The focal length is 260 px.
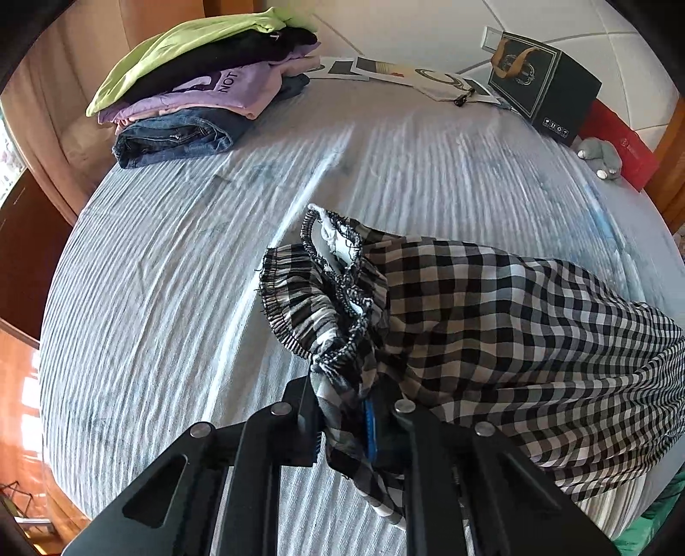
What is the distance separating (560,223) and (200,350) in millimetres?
376

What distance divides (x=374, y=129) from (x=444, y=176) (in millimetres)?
106

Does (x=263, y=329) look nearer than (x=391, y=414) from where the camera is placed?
No

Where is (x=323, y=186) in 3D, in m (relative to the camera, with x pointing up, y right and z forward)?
(0.095, -0.016, 0.227)

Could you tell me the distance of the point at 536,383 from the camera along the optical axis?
0.136 m

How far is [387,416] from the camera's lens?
7.6 cm

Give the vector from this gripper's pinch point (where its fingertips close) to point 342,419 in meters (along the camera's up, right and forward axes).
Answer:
(-0.009, 0.001, -0.049)

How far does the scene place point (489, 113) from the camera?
32.9 cm

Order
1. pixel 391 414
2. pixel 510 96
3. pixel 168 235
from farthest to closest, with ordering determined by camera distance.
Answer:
pixel 510 96, pixel 168 235, pixel 391 414

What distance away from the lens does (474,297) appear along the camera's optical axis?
0.493 feet

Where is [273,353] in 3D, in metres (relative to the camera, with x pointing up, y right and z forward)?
(-0.040, -0.044, 0.164)

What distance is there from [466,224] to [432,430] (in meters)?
0.191

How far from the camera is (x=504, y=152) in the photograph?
270 mm

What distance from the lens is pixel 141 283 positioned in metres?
0.186

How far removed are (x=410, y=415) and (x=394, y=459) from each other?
0.049ft

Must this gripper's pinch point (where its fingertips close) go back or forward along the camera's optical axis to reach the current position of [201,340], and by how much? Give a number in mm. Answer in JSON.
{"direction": "forward", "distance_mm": 35}

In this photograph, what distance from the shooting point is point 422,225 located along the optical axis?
204mm

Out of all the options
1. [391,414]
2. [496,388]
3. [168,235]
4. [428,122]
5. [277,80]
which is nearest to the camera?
[391,414]

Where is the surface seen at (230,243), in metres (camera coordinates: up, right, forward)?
(0.040, -0.091, 0.202)

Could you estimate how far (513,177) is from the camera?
0.246m

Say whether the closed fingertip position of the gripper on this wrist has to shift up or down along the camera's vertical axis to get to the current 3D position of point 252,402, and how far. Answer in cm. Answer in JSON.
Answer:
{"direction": "down", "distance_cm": 3.5}

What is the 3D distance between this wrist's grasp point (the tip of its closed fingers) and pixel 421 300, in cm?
6.0

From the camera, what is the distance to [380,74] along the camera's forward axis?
14.44 inches

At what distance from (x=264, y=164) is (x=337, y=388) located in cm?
24.3

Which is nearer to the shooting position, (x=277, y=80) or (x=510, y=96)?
(x=277, y=80)

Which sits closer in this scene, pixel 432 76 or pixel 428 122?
pixel 428 122

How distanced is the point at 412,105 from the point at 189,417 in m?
0.447
